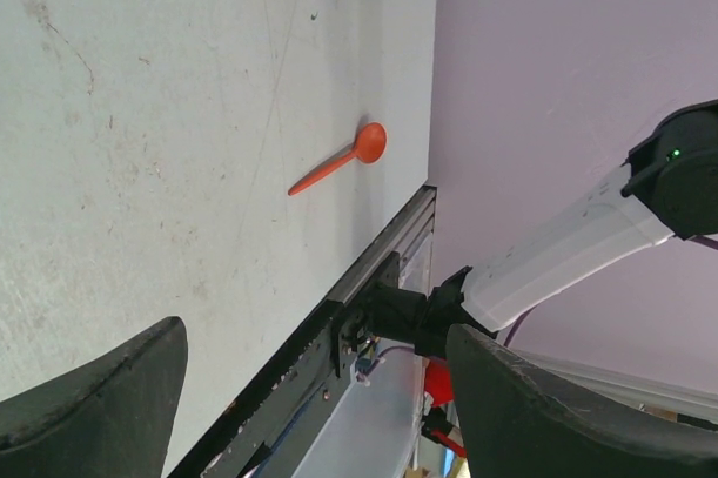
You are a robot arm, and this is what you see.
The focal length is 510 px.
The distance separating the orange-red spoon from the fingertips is 39.6 centimetres.
